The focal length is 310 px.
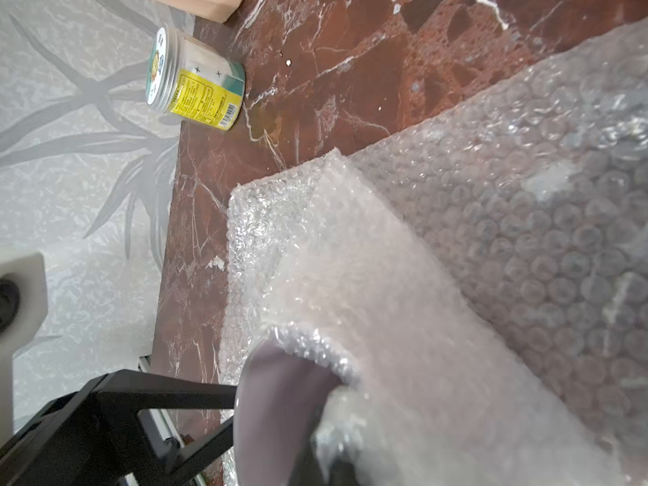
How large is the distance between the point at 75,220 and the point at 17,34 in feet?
0.831

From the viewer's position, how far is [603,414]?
0.389 ft

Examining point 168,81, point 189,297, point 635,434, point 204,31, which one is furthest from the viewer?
point 204,31

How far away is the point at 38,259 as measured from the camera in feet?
0.397

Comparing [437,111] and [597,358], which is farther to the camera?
[437,111]

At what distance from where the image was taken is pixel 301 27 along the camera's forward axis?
288 millimetres

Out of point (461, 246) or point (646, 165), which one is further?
point (461, 246)

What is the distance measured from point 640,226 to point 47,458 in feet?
0.773

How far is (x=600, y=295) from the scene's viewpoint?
12.2cm

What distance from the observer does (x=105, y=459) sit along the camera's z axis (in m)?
0.149

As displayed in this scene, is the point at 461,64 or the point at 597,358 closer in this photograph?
the point at 597,358

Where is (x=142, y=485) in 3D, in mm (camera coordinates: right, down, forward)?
(-91, 113, 156)

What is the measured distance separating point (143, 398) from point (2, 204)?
0.510 meters

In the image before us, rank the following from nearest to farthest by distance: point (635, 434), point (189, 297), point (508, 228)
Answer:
point (635, 434) < point (508, 228) < point (189, 297)

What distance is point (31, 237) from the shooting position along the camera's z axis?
483 millimetres

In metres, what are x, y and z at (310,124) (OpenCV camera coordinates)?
(-0.012, -0.095, 0.267)

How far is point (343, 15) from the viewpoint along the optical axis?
0.246 metres

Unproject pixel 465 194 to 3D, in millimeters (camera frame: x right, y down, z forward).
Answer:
(75, -24, 164)

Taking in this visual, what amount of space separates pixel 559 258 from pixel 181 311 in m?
0.460

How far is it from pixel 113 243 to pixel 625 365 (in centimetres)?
65.5

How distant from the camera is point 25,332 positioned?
0.119 m

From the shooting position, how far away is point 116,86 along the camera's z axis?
1.703 feet

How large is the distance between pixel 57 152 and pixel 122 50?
0.187 metres
